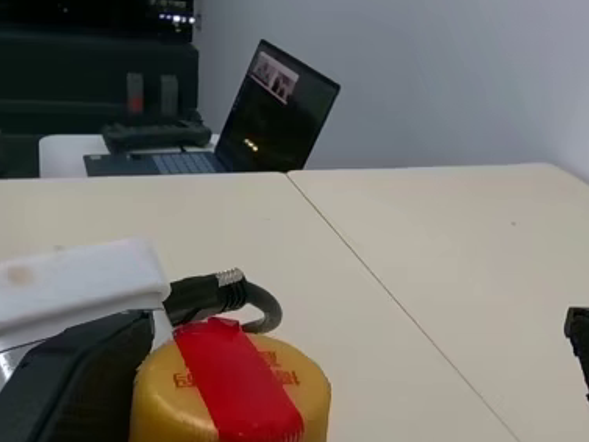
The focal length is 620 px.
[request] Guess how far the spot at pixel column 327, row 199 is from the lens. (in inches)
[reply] 25.8 inches.
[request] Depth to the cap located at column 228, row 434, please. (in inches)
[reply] 3.0 inches.
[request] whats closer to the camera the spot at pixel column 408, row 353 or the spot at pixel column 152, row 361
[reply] The spot at pixel column 152, row 361.
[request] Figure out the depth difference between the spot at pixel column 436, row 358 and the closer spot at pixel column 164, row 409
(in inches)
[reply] 13.5 inches.
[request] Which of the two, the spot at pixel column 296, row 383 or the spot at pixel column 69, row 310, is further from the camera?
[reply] The spot at pixel column 69, row 310.
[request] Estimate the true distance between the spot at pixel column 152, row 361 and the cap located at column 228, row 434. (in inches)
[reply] 0.6 inches.
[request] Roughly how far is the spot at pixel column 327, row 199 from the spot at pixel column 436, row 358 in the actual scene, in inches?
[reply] 10.7 inches.
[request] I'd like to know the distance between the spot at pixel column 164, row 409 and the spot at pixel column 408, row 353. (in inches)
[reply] 14.3 inches.
